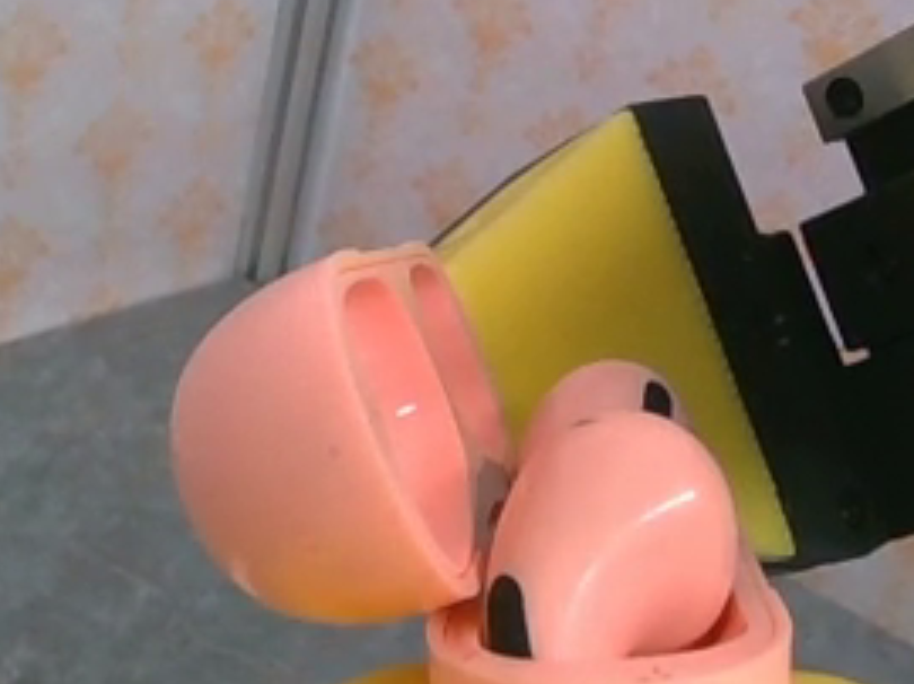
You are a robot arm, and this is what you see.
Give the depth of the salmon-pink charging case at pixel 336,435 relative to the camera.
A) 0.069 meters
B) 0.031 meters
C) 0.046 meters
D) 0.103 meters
A) 0.069 meters
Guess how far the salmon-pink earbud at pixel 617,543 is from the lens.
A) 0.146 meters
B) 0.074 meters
B) 0.074 meters
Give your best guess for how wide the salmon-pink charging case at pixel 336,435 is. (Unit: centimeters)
2.0 centimeters
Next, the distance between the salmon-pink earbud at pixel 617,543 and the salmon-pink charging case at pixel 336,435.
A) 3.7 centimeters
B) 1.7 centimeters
B) 1.7 centimeters
